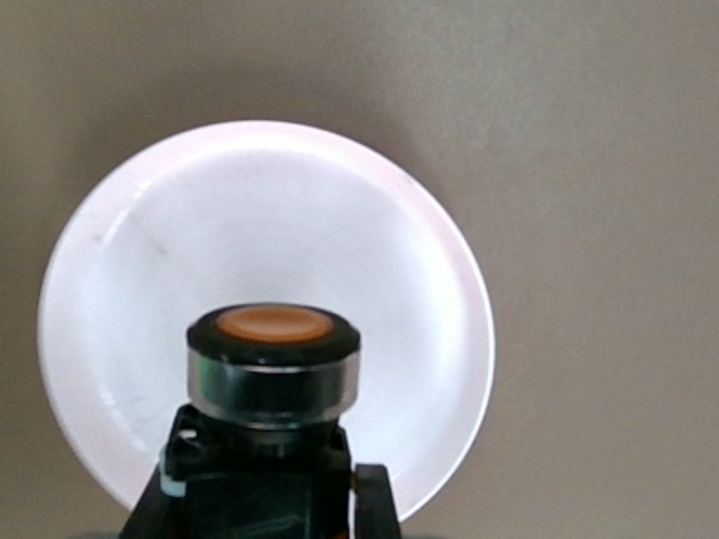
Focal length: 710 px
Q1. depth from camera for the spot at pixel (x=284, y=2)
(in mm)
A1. 268 millimetres

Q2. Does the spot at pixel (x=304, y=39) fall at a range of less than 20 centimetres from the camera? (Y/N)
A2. N

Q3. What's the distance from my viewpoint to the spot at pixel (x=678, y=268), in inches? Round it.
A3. 11 inches

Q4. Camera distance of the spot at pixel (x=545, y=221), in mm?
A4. 283 millimetres

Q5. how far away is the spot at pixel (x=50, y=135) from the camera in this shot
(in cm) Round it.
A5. 28 centimetres

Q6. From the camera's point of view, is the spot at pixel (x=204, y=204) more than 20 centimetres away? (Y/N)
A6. Y

